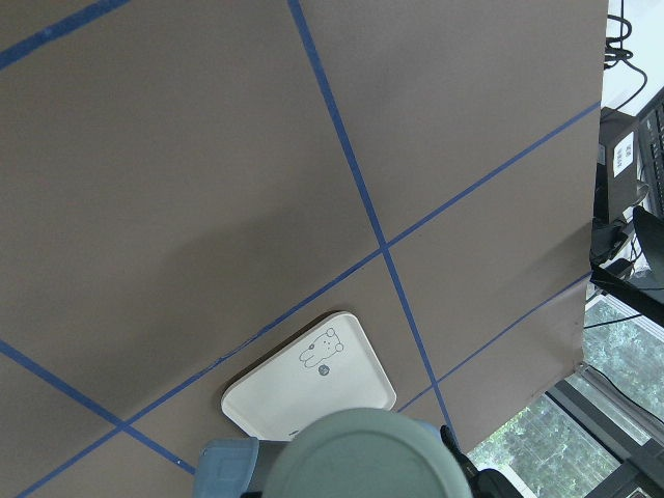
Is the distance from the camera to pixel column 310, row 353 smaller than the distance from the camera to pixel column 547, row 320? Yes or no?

yes

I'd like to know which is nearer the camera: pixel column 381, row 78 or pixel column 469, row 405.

pixel column 381, row 78

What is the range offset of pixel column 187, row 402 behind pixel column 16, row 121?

254 millimetres

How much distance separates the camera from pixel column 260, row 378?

664 millimetres

